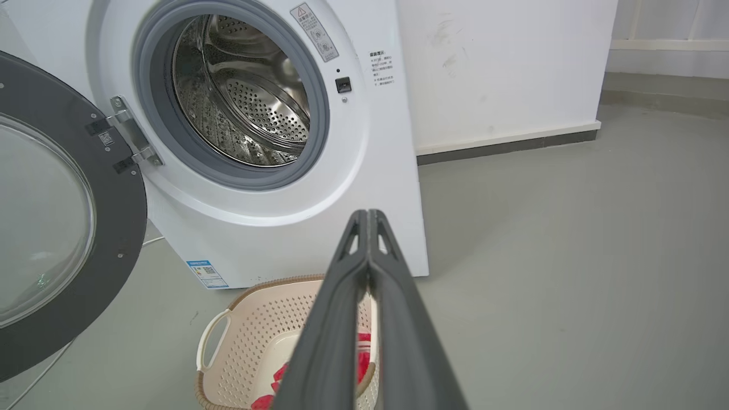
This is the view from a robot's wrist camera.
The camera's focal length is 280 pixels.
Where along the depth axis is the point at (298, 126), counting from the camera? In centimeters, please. 89.0 cm
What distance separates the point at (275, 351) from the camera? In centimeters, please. 62.1 cm
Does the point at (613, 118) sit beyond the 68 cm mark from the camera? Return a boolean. True
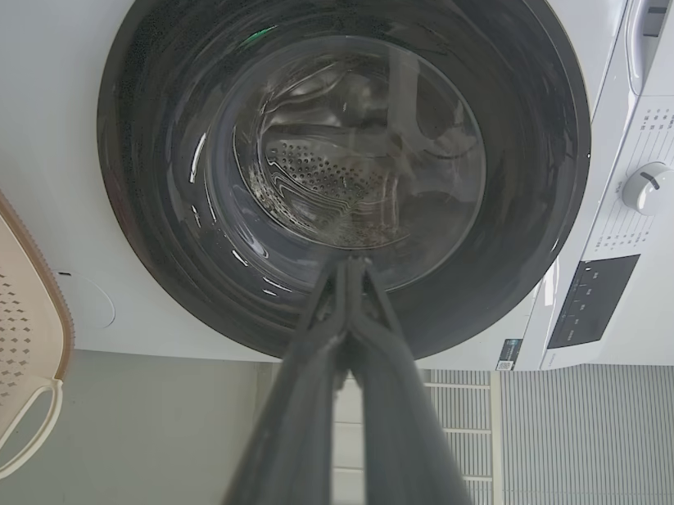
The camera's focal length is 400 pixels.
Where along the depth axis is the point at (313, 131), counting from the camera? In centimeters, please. 47.1 cm
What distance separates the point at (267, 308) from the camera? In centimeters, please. 51.7 cm
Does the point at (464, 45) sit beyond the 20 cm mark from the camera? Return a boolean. True
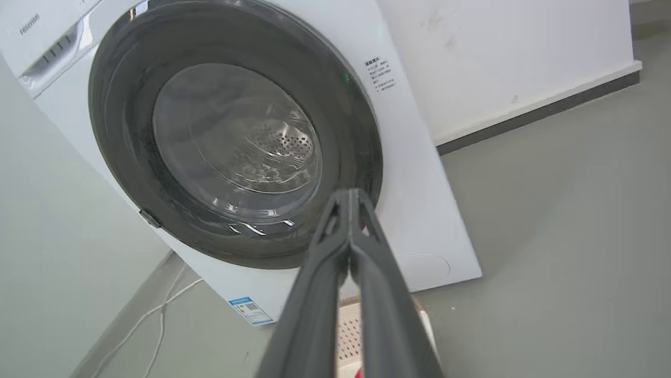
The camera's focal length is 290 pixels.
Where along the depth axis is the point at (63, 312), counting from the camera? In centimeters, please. 100.9 cm
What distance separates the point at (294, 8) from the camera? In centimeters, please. 37.8 cm
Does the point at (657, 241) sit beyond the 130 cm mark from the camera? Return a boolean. False
